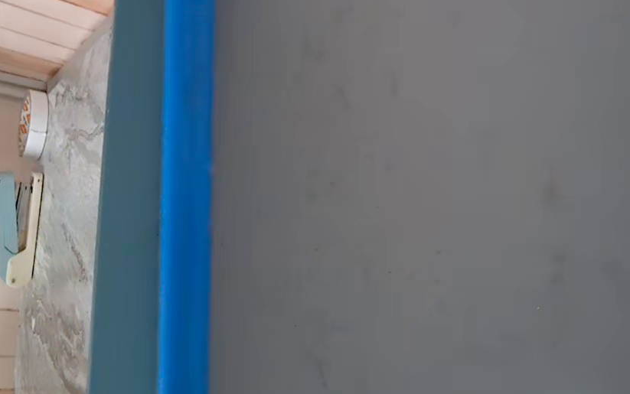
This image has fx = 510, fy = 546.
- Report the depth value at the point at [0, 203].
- 0.620 m
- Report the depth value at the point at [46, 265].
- 0.609 m
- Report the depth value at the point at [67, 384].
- 0.493 m
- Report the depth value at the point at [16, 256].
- 0.625 m
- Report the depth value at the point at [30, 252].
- 0.639 m
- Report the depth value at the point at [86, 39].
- 0.566 m
